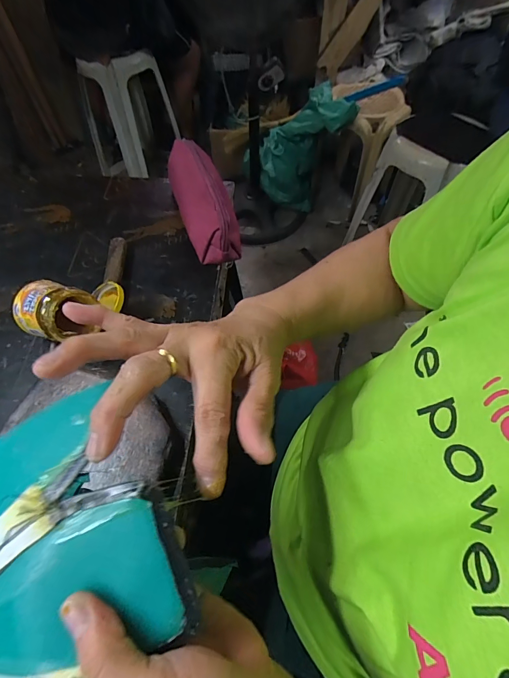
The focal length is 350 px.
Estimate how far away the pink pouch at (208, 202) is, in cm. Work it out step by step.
Opposite edges: (182, 139), (225, 262)
True size ≈ 19.0 cm
Size in pixels = √((225 - 182)² + (262 - 139)²) = 130 px
Depth = focal length · true size / size in pixels = 350 · 19.0 / 130 = 51.2 cm
